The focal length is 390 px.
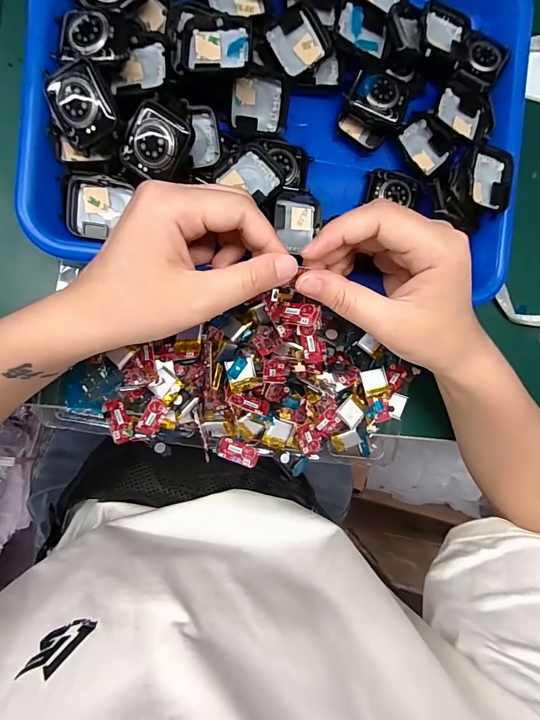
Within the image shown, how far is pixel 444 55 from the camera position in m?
0.278

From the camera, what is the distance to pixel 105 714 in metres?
0.184

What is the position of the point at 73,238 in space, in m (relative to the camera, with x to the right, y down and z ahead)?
(-0.121, -0.075, 0.240)

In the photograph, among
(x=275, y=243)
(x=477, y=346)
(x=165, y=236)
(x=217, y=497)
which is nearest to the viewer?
(x=165, y=236)

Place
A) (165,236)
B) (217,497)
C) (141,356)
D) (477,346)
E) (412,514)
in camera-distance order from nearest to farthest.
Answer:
(165,236) → (477,346) → (141,356) → (217,497) → (412,514)

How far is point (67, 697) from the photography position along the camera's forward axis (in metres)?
0.182

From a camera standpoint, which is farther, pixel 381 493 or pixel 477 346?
pixel 381 493

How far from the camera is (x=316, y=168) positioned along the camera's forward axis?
277mm

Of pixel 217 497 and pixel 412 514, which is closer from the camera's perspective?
pixel 217 497

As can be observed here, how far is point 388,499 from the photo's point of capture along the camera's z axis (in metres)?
0.769

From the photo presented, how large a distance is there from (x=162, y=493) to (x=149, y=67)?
32.2 centimetres

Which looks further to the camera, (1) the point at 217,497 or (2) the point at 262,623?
(1) the point at 217,497

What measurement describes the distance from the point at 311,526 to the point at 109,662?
0.589ft

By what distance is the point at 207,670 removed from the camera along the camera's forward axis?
206mm

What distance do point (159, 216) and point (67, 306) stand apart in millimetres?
68

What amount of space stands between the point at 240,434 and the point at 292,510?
0.109 metres

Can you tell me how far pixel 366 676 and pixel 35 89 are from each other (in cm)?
38.6

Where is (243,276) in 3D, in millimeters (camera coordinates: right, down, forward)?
(-13, -41, 190)

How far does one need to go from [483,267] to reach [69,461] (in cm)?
47.0

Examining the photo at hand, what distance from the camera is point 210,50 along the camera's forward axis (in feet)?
0.780

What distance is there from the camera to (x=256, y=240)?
7.81 inches

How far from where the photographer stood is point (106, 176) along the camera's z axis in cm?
23.3

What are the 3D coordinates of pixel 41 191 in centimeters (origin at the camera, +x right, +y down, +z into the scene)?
(-13.4, -9.9, 23.0)
